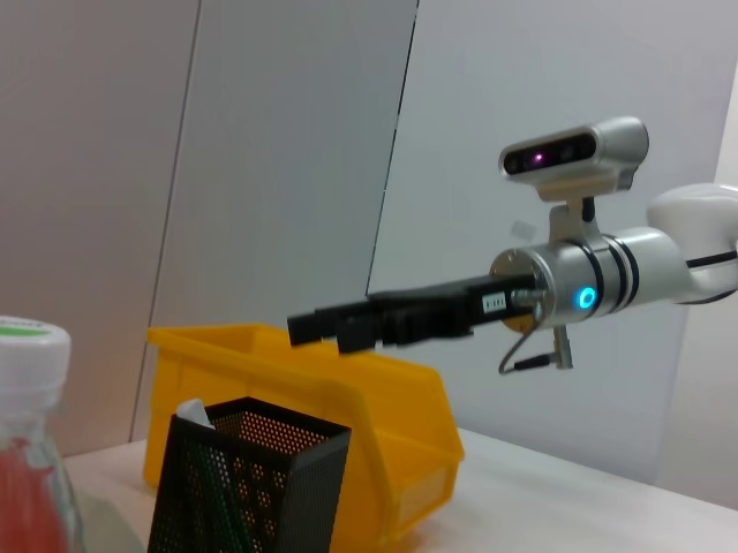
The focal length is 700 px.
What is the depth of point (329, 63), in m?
0.800
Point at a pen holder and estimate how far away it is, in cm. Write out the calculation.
Location: (249, 484)
Edge pixels: (163, 468), (337, 499)
Apparent span = √((337 - 163)² + (499 - 468)²) = 177 px
Real span ≈ 9.3 cm
Distance = focal length · real span / apparent span = 700 · 9.3 / 177 = 36.8 cm
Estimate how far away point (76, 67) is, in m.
0.514
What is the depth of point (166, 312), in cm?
63.7
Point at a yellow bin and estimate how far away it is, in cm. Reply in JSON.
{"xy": [406, 454], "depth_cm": 55.9}
